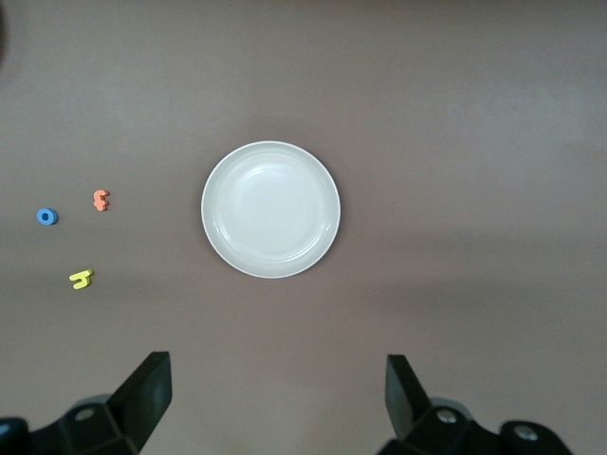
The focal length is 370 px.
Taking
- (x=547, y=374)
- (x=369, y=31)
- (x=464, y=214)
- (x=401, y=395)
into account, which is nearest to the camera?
(x=401, y=395)

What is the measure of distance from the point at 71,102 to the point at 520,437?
0.627 m

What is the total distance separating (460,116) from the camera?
1.709ft

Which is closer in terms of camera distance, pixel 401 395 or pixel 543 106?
pixel 401 395

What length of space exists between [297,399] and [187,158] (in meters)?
0.423

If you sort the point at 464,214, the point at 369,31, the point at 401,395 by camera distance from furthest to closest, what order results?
1. the point at 464,214
2. the point at 369,31
3. the point at 401,395

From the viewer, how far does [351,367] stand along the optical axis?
0.593 metres

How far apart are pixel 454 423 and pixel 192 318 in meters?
0.538

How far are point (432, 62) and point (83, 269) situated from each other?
1.982 feet

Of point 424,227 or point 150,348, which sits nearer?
point 424,227

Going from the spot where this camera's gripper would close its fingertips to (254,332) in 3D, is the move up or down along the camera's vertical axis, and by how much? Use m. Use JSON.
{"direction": "down", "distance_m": 0.105}

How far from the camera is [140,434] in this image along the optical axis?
0.122 m

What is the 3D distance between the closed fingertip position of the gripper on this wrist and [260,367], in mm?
467

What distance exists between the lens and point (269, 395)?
0.605 m

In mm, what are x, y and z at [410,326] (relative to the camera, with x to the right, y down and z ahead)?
(165, 154, 579)

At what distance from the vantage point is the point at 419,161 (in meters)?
0.533

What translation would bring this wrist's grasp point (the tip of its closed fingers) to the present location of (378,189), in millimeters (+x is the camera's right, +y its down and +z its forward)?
(118, -119, 377)

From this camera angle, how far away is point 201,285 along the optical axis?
0.572 meters

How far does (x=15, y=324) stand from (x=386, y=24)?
73.0 cm

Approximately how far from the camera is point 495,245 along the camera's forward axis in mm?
554

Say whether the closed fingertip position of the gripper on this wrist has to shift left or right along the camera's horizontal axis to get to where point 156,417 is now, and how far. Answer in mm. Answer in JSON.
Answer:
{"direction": "left", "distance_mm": 45}

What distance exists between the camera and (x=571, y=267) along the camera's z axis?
55.9 cm

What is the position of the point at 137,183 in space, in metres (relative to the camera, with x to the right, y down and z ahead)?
(-0.251, -0.068, 0.543)

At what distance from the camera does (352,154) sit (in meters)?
0.533

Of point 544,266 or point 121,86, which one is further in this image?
point 544,266

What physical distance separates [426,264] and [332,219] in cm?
16.4

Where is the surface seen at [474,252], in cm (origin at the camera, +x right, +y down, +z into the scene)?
(25.7, 3.6, 55.6)
